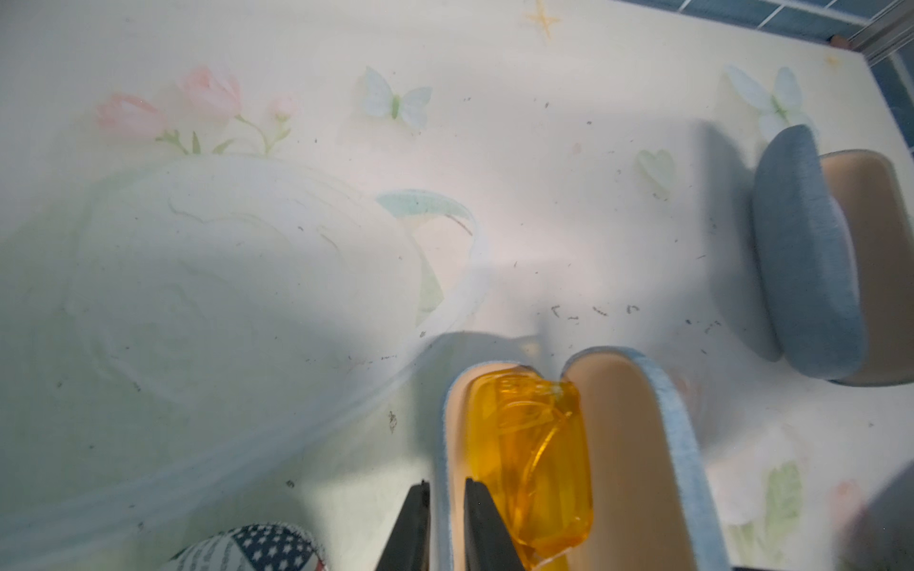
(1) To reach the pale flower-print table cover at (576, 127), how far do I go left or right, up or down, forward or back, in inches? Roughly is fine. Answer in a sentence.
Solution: The gripper-frame move from the fingertips to the pale flower-print table cover at (576, 127) is 4in to the right, 4in up and 7in forward.
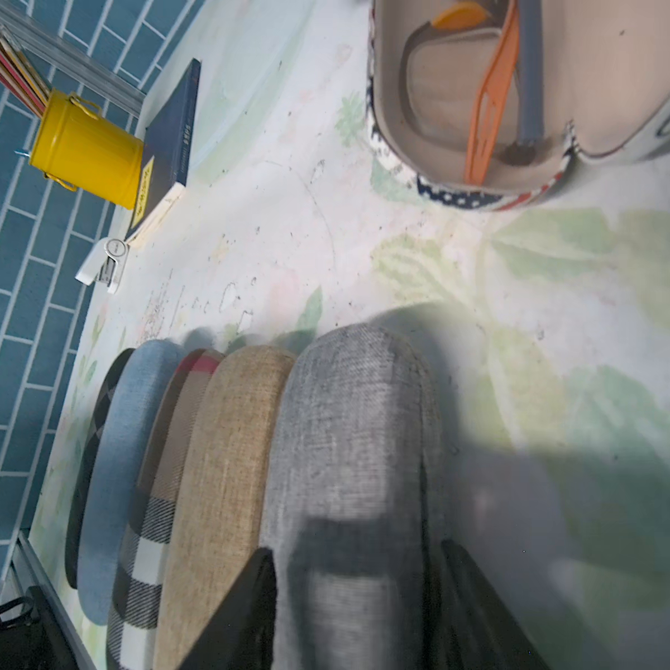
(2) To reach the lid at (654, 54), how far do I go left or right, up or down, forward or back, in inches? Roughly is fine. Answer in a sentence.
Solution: The gripper-frame move from the fingertips to the lid at (654, 54) is 3in to the right, 4in up and 2in forward.
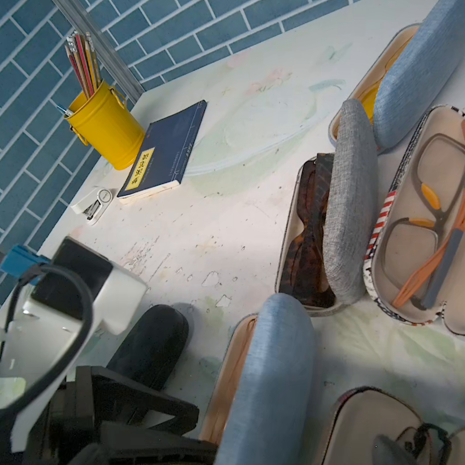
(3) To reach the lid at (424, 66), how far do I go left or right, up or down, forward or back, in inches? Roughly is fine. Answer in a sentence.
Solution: The gripper-frame move from the fingertips to the lid at (424, 66) is 6in to the right, 5in up and 9in forward.
